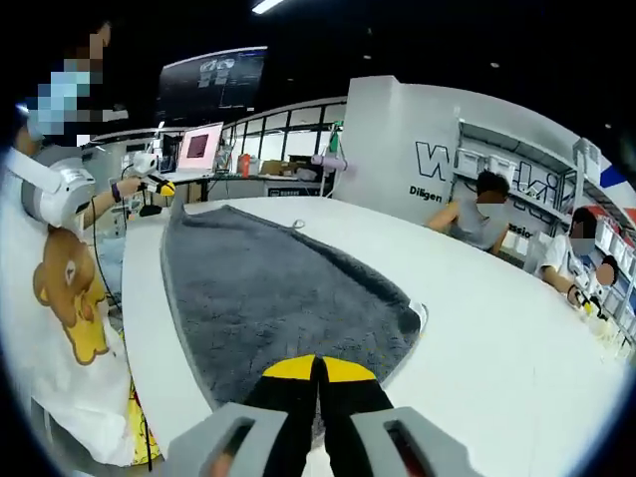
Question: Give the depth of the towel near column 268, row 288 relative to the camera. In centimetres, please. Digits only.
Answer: 29.7

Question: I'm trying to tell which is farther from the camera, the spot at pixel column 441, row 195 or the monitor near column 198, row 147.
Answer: spot at pixel column 441, row 195

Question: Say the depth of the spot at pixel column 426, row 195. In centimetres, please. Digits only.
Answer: 282.1

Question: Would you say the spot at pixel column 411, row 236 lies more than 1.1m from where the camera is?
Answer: No.

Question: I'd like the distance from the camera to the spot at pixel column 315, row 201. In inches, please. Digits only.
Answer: 47.7

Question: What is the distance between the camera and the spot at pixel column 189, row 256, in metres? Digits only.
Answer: 0.356

